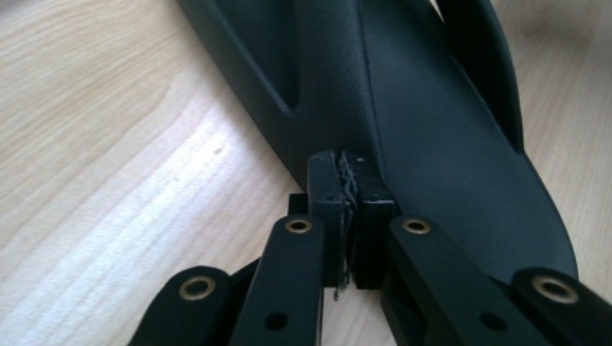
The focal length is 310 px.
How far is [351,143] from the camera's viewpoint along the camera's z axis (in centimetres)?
10.0

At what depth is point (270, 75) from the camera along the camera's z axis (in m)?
0.12

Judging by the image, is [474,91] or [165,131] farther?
[474,91]

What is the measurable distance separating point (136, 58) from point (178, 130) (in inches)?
1.49

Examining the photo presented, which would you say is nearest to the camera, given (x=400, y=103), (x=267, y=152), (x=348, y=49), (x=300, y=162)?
(x=348, y=49)

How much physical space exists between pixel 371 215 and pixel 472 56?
0.469ft

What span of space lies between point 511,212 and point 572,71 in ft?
0.42

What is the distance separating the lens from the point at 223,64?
13.3cm

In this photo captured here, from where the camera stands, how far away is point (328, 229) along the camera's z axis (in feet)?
0.26

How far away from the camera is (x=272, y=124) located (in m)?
0.12

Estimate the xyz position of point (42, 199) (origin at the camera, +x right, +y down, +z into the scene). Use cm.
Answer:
(-9.3, 0.9, 10.9)

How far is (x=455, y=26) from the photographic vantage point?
171 mm

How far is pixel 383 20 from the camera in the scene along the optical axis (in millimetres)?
170

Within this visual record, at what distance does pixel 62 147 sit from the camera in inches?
4.56

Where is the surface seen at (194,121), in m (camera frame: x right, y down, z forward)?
(-0.047, -0.022, 0.132)

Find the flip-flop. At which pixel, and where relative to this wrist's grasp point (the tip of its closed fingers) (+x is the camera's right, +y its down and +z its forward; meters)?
(404, 108), offset (0.041, -0.035, 0.049)

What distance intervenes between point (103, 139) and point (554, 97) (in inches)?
9.85

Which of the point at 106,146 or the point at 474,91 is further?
the point at 474,91
